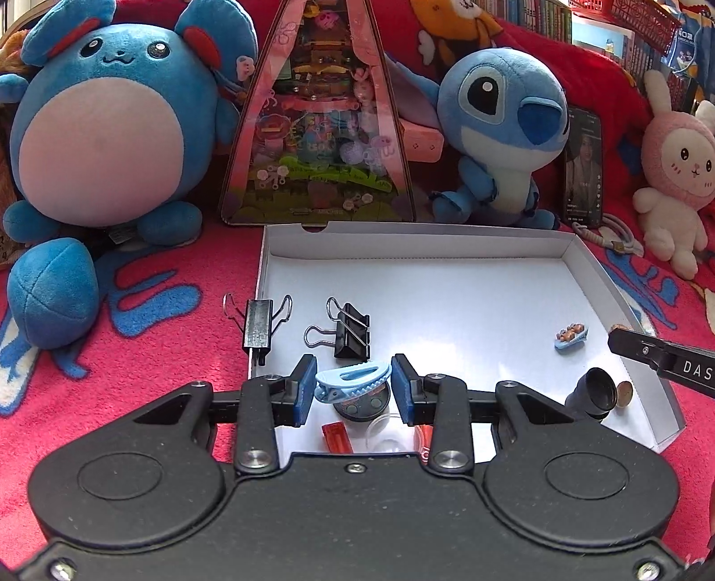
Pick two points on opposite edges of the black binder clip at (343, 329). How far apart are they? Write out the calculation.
True size ≈ 3.2 cm
Endpoints: (334, 352), (353, 306)
Size in the image = √((353 - 334)² + (352 - 306)²) = 50 px
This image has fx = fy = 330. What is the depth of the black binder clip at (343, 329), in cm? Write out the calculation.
Depth = focal length × true size / size in the image = 330 × 3.2 / 50 = 21.1 cm
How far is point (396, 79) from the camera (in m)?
0.283
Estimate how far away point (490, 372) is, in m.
0.206
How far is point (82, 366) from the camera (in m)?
0.165
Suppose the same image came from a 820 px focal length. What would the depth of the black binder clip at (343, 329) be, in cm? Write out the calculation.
Depth = focal length × true size / size in the image = 820 × 3.2 / 50 = 52.5 cm
